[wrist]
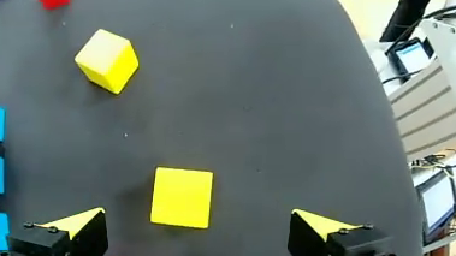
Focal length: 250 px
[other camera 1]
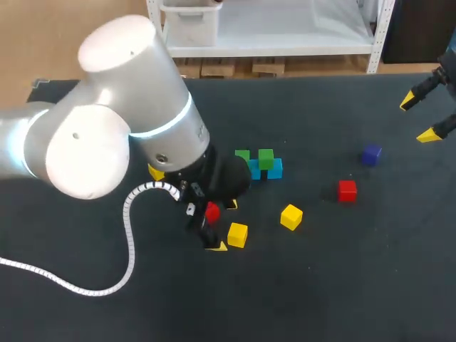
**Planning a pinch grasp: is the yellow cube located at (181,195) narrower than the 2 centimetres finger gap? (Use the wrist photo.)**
No.

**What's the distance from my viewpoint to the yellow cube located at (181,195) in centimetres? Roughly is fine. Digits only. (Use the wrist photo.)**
13

